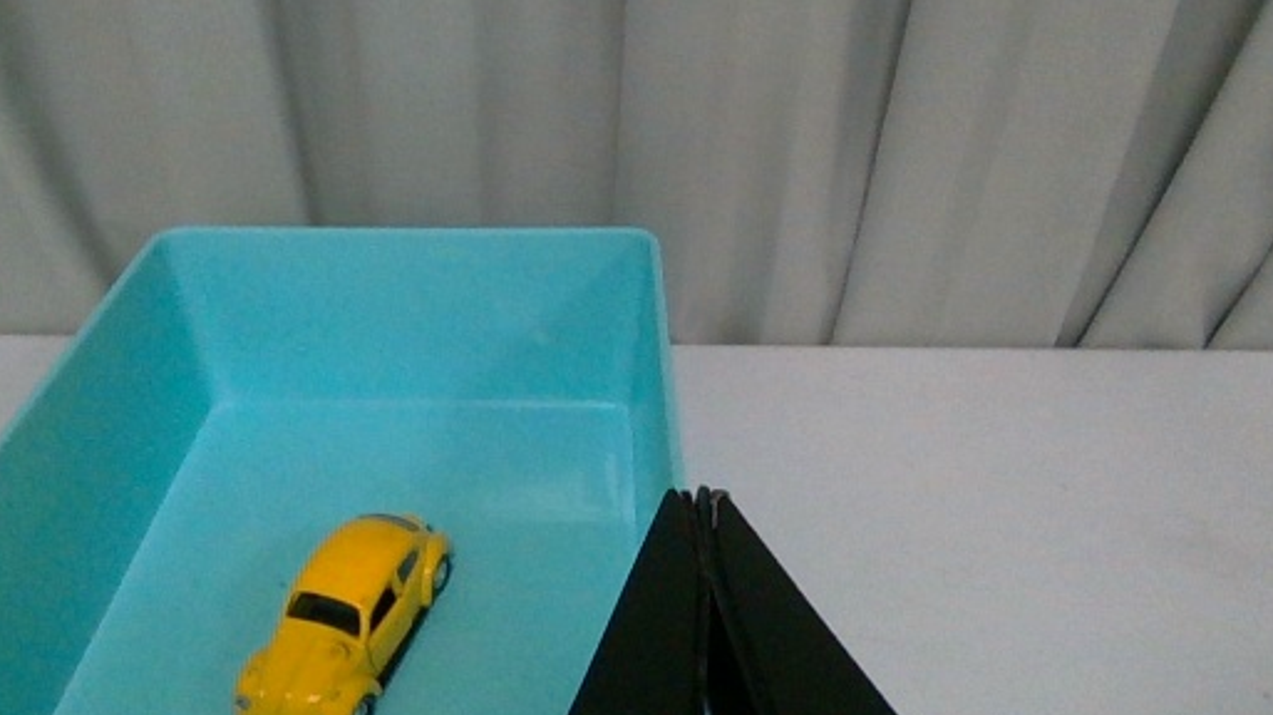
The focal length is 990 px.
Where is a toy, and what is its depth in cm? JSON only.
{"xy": [308, 688], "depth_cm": 34.8}
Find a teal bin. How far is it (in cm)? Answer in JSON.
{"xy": [271, 383], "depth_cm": 52.2}
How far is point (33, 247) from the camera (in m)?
0.545
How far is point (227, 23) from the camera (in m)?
0.459
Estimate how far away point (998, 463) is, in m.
0.501
